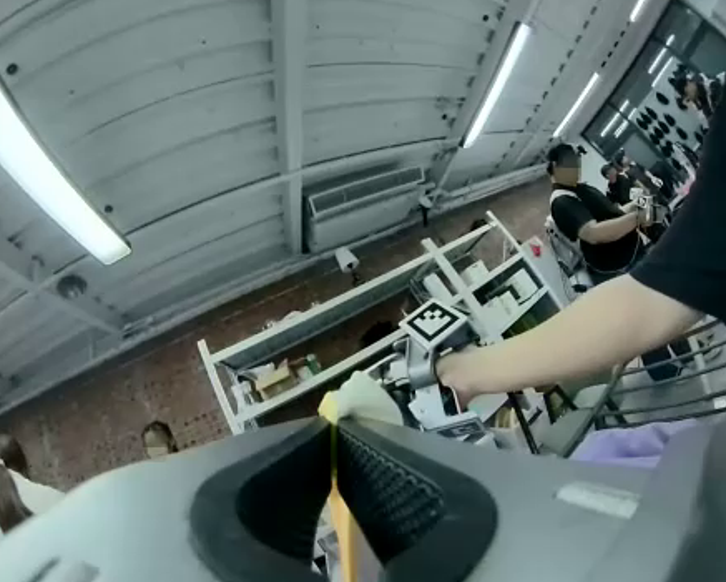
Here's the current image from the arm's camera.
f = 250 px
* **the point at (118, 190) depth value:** 1.0 m
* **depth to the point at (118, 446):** 1.4 m
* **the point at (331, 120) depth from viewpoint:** 1.6 m
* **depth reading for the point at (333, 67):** 1.3 m
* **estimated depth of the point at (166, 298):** 2.1 m
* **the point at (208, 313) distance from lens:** 2.1 m
